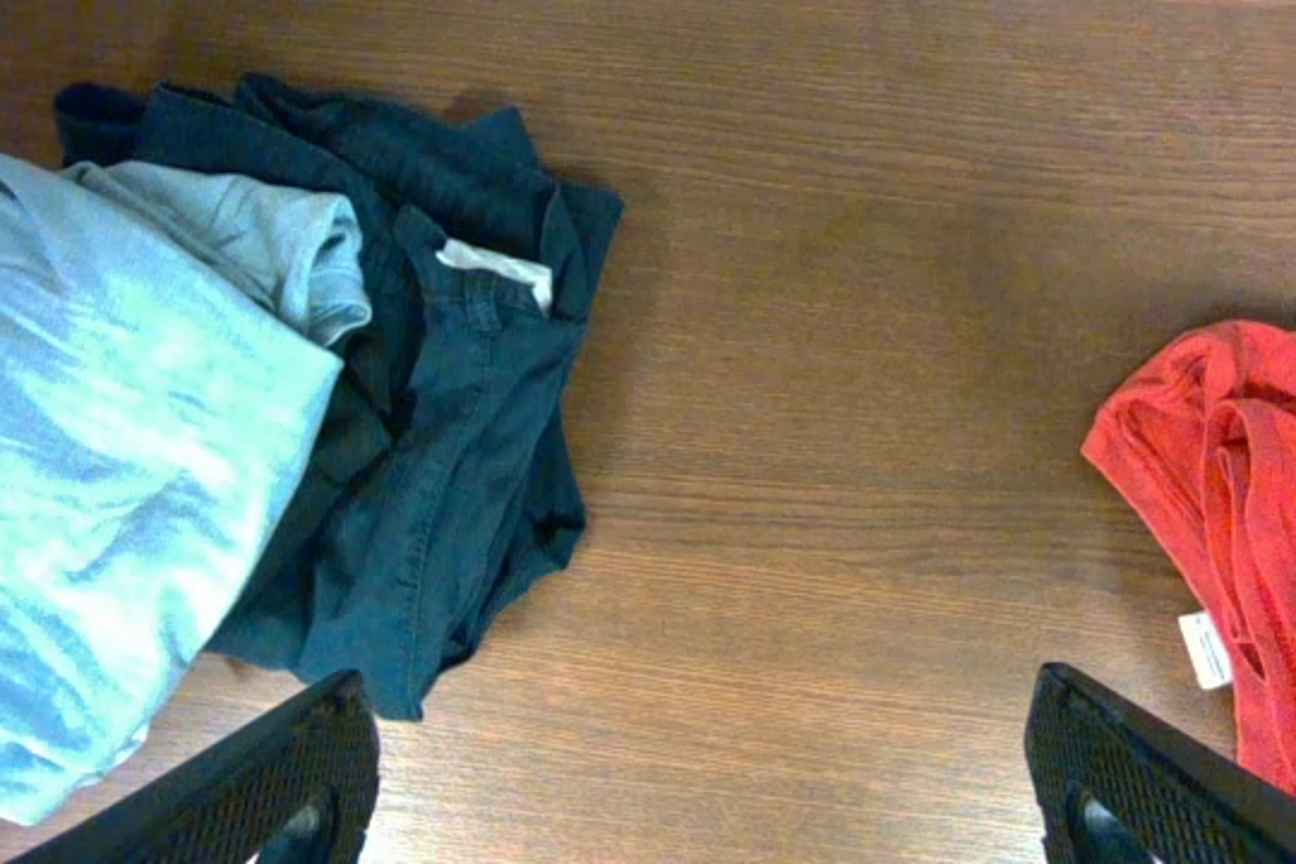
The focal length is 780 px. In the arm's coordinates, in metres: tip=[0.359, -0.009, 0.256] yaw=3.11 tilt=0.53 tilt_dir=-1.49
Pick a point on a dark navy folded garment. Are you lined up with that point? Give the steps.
Dark navy folded garment: pixel (454, 409)
Where the gripper would land: (743, 544)
Error right in the picture ≈ -0.111 m
Error up in the picture ≈ 0.056 m
Picture right, in the arm's axes = (cos(yaw), sin(yaw)) = (cos(3.11), sin(3.11)) = (-1.000, 0.032)
Picture up, in the arm's axes = (-sin(yaw), cos(yaw)) = (-0.032, -1.000)
Move = error right · picture right + error up · picture up = -0.111 · (-1.000, 0.032) + 0.056 · (-0.032, -1.000) = (0.109, -0.060) m
New position = tip + move = (0.359, -0.009) + (0.109, -0.060) = (0.468, -0.069) m
Length of the move = √(0.109² + (-0.060)²) = 0.124 m
Lined up (within 0.02 m)? 0.124 ≥ 0.02, so no
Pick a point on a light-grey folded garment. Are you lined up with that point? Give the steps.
Light-grey folded garment: pixel (82, 457)
Where the gripper would land: (743, 544)
Error right in the picture ≈ -0.234 m
Error up in the picture ≈ 0.036 m
Picture right, in the arm's axes = (cos(yaw), sin(yaw)) = (cos(3.11), sin(3.11)) = (-1.000, 0.032)
Picture up, in the arm's axes = (-sin(yaw), cos(yaw)) = (-0.032, -1.000)
Move = error right · picture right + error up · picture up = -0.234 · (-1.000, 0.032) + 0.036 · (-0.032, -1.000) = (0.233, -0.043) m
New position = tip + move = (0.359, -0.009) + (0.233, -0.043) = (0.592, -0.052) m
Length of the move = √(0.233² + (-0.043)²) = 0.237 m
Lined up (within 0.02 m)? 0.237 ≥ 0.02, so no
